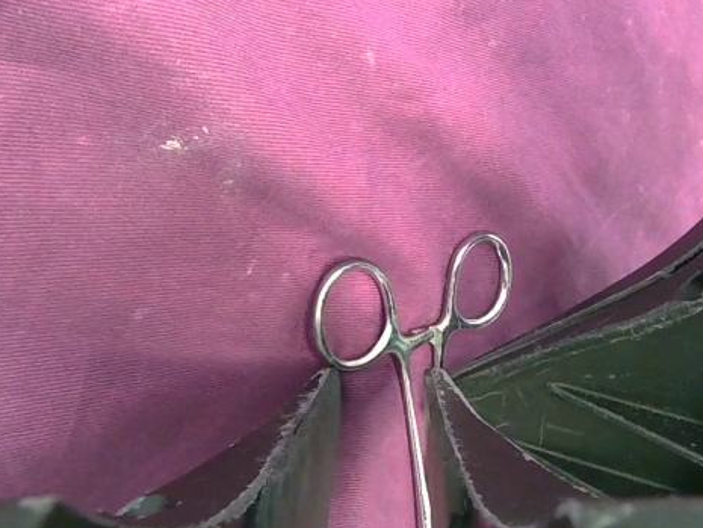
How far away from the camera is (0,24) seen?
10.2cm

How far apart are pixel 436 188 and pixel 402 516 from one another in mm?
97

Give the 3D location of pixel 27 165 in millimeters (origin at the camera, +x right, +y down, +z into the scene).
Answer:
(-56, -17, 108)

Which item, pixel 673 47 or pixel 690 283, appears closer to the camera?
pixel 690 283

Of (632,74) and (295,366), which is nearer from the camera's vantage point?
(295,366)

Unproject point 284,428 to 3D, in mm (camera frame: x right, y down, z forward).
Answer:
(-12, 29, 106)

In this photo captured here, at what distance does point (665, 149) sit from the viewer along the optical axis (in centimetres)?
20.1

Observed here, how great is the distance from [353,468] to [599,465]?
0.214 ft

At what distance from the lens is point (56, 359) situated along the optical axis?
11.6cm

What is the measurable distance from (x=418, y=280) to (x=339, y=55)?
0.060m

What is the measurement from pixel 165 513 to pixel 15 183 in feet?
0.221

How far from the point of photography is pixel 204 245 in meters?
0.126

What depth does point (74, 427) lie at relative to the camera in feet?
0.396

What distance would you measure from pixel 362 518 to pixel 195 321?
0.078m

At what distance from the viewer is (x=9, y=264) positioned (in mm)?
110

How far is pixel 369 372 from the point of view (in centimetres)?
15.5

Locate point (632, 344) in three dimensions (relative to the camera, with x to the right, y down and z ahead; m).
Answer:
(0.066, 0.019, 0.132)

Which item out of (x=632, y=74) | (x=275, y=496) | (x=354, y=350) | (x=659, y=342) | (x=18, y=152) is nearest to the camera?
(x=275, y=496)

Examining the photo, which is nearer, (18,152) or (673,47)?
(18,152)

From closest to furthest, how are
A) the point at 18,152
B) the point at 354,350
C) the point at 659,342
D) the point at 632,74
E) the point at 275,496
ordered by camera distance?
the point at 275,496 < the point at 18,152 < the point at 659,342 < the point at 354,350 < the point at 632,74

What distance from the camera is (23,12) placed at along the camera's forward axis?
0.339 ft

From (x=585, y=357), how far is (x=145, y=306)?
0.101m

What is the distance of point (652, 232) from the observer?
20.7cm
